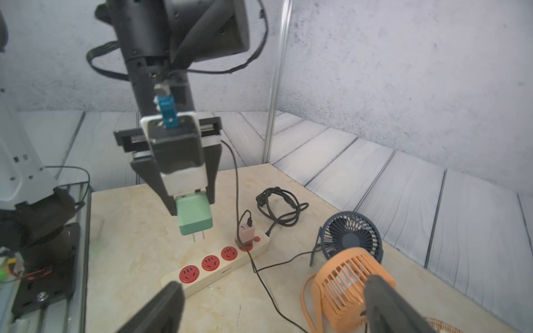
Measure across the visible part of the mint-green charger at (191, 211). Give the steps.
Actual size ≈ 3.9 cm
Edge pixels: (177, 215), (210, 208)
Size in pixels = √((210 - 177)² + (215 - 208)²) = 34 px
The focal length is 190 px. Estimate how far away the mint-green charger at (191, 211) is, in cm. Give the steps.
Distance from the camera = focal length · actual size / size in pixels = 190 · 3.9 / 34 = 21.8 cm
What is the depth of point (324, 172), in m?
0.74
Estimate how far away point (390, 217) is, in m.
0.57
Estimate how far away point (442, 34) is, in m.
0.46
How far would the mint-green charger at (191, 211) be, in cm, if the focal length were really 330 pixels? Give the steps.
Distance from the camera = focal length · actual size / size in pixels = 330 · 3.9 / 34 = 37.9 cm
